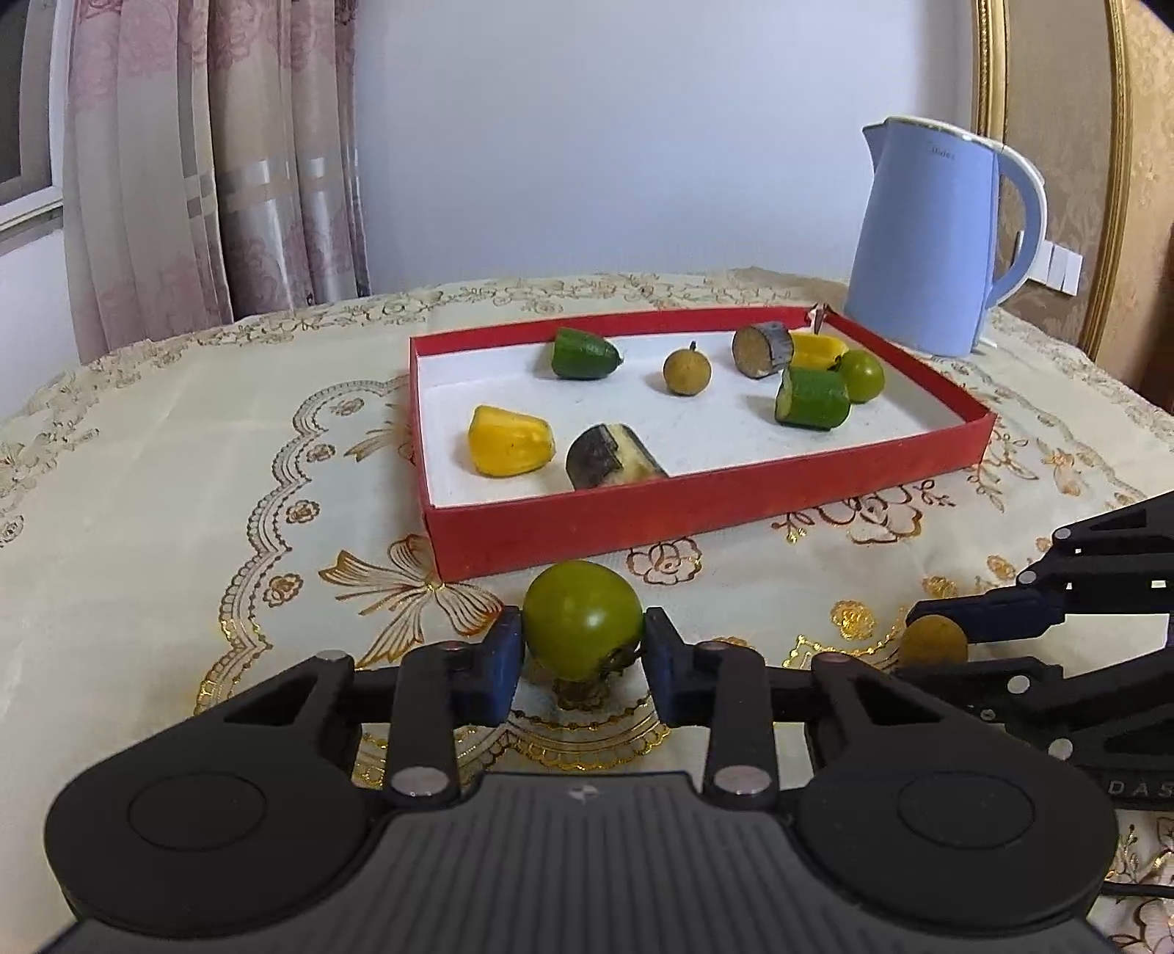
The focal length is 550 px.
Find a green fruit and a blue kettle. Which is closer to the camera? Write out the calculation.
Green fruit: pixel (581, 619), depth ≈ 14.1 cm
Blue kettle: pixel (933, 244), depth ≈ 40.4 cm
Depths: 14.1 < 40.4
Answer: green fruit
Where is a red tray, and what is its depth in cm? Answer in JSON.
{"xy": [734, 506], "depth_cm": 22.1}
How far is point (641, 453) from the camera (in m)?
0.21
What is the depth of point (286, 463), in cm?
26.9
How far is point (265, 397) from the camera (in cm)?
33.5
